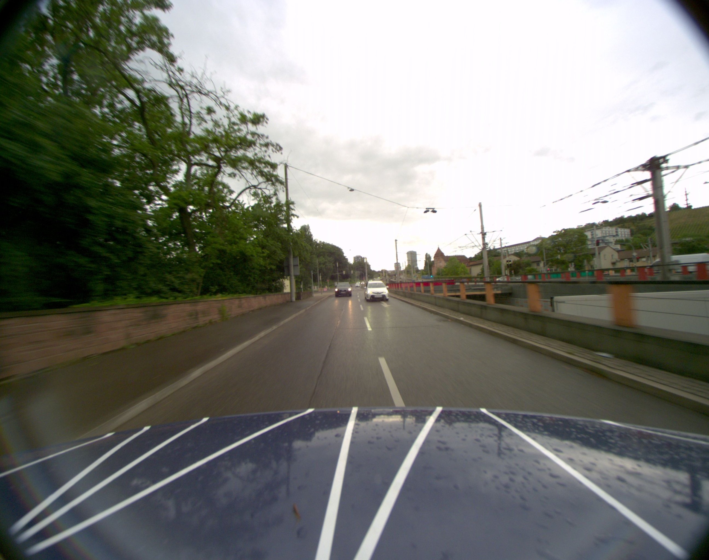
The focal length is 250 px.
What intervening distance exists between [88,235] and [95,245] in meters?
0.58

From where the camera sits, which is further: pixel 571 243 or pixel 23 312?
pixel 571 243

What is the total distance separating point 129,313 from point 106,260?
183 cm

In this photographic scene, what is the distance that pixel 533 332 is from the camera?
6.18 m

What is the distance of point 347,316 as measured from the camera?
39.8 ft

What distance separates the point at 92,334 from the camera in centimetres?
536

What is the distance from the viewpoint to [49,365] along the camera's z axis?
4514mm

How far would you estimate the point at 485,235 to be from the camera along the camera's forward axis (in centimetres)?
3436

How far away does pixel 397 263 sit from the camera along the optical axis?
47.9 meters

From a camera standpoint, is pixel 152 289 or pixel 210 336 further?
pixel 152 289

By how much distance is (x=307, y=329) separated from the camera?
9179 millimetres

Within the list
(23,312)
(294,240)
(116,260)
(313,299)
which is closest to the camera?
(23,312)

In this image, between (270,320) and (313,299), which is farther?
(313,299)

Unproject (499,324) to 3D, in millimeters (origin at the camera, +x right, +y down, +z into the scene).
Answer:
(4260, 1244, 7388)

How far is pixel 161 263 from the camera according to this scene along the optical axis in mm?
13019

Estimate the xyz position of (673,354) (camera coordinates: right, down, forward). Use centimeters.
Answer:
(590, 134, 464)

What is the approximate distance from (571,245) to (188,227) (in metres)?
96.2

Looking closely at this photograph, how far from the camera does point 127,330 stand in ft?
20.3

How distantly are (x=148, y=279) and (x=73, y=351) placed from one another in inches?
230

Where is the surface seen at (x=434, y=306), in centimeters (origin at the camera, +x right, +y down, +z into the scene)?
(416, 126, 1323)

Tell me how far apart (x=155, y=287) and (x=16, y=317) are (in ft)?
14.4

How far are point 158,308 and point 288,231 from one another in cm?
1384

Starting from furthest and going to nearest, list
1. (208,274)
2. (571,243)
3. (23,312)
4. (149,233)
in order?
(571,243) → (208,274) → (149,233) → (23,312)
